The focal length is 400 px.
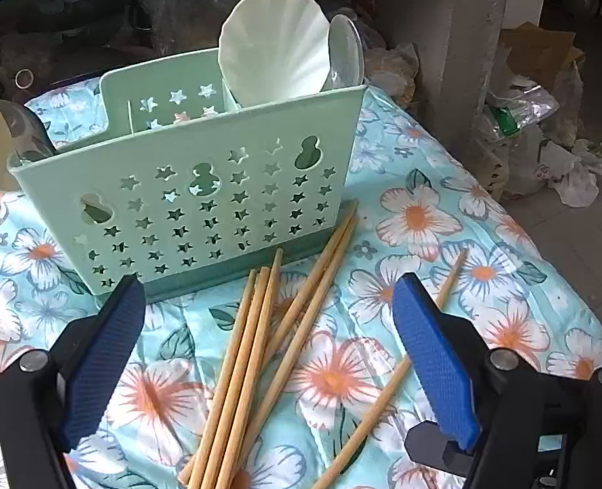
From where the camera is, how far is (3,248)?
0.847 feet

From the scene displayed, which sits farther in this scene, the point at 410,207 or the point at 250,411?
the point at 410,207

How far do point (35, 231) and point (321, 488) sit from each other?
0.28m

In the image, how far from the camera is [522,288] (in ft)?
0.86

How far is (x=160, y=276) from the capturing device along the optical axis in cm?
25.4

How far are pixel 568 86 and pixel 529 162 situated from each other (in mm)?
464

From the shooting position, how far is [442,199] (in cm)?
31.8

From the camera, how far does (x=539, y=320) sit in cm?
24.9

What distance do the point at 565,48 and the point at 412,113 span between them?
73.4cm

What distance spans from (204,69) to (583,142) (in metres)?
1.61

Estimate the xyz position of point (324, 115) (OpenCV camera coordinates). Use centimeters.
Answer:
(1.2, -6.6, 19.9)

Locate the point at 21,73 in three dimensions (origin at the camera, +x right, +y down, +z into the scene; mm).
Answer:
(-542, -313, 590)

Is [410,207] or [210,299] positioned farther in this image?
[410,207]

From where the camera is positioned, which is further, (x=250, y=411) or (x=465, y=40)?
(x=465, y=40)

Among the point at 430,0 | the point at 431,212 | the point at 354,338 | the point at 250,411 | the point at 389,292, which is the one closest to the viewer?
the point at 250,411

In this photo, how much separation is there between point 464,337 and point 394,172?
0.26 meters

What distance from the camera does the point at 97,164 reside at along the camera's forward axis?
164 millimetres

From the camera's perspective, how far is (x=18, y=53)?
1.932 ft

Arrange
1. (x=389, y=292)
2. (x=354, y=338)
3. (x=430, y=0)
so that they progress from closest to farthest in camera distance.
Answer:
(x=354, y=338) → (x=389, y=292) → (x=430, y=0)

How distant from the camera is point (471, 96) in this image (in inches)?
26.94

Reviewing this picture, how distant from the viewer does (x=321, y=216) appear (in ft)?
0.90

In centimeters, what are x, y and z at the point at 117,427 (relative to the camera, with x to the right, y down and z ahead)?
(-10.1, 11.0, 19.9)

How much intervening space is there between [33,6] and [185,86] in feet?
2.29
